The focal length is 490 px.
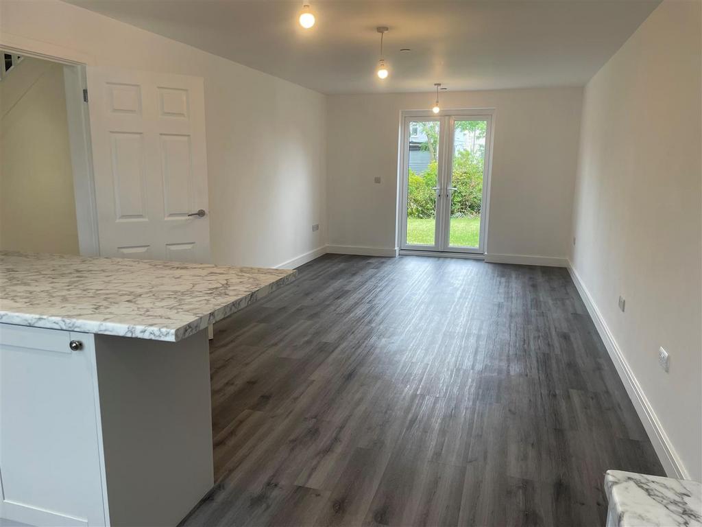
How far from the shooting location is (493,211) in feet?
23.4

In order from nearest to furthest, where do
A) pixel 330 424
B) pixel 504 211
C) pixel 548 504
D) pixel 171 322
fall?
pixel 171 322
pixel 548 504
pixel 330 424
pixel 504 211

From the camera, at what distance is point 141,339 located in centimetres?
172

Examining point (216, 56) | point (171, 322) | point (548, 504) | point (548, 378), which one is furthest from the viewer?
point (216, 56)

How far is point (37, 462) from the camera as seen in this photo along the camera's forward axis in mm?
1724

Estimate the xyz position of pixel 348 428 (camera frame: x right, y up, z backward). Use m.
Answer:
(-0.01, -0.89, -2.67)

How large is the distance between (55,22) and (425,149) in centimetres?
531

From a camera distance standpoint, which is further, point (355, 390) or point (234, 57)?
point (234, 57)

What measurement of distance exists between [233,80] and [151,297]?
3.72m

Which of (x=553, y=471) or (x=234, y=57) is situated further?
(x=234, y=57)

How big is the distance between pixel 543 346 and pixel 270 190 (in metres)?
3.52

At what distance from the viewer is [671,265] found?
2.46 m

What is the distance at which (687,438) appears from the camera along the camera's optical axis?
6.81 feet

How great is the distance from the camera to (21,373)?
1665 millimetres

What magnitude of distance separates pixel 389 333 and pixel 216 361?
4.77ft

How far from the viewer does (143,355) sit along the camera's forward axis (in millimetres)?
1735

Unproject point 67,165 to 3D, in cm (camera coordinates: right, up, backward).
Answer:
(-251, 87, -436)

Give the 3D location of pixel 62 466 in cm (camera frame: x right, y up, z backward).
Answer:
(-98, -69, -168)

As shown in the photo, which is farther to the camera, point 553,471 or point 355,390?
point 355,390

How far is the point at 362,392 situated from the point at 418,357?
0.74 m

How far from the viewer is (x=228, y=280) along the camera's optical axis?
206cm

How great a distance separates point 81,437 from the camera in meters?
1.62

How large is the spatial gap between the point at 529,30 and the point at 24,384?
149 inches
